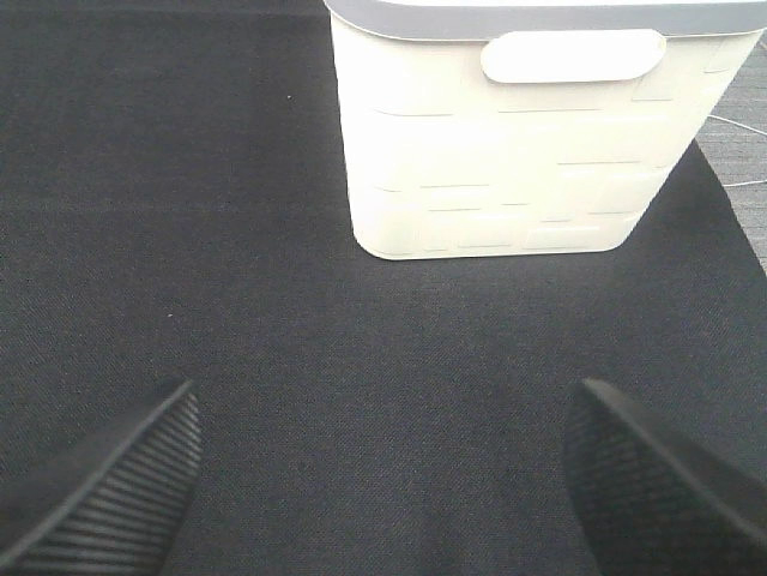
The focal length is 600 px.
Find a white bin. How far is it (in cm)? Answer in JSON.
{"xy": [503, 168], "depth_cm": 35.6}
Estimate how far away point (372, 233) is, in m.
0.409
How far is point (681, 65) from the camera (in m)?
0.302
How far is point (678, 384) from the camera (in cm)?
37.7
